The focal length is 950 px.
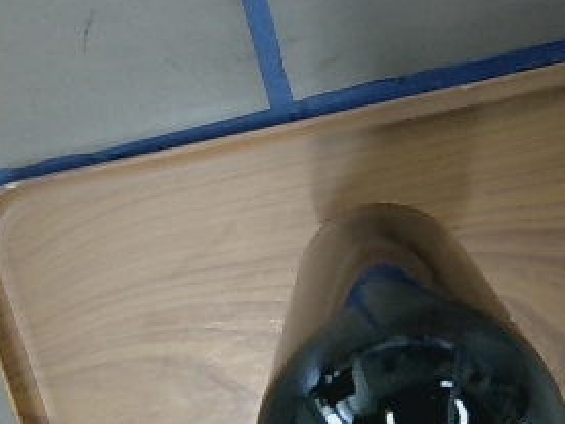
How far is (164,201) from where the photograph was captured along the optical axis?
407 mm

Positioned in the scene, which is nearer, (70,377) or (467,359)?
(467,359)

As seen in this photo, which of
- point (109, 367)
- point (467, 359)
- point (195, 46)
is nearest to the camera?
point (467, 359)

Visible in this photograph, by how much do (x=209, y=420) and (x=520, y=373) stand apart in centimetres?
24.4

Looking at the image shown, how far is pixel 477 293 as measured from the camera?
24.5cm

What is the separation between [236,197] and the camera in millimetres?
405

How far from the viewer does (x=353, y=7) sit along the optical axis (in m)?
0.386

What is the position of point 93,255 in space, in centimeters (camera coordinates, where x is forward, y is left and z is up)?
(41.4, 8.0, -1.9)

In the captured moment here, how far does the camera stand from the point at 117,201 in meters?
0.409

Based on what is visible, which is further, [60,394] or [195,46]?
[60,394]

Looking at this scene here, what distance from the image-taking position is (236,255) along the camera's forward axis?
1.343 feet

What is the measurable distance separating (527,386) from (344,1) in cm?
22.2

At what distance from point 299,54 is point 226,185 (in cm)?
6.2

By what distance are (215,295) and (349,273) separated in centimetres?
15.6

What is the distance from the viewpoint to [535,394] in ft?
0.671

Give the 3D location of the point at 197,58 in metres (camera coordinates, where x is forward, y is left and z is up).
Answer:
(0.395, 0.034, 0.062)

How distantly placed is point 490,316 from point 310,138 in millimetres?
188

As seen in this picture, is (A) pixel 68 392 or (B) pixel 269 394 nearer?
(B) pixel 269 394

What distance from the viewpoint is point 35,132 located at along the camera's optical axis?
15.99 inches

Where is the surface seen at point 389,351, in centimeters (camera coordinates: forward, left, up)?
(20.3, -2.3, -3.0)

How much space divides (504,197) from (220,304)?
131 mm

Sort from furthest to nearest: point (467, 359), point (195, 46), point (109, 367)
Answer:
1. point (109, 367)
2. point (195, 46)
3. point (467, 359)

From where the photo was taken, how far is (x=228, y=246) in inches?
16.09
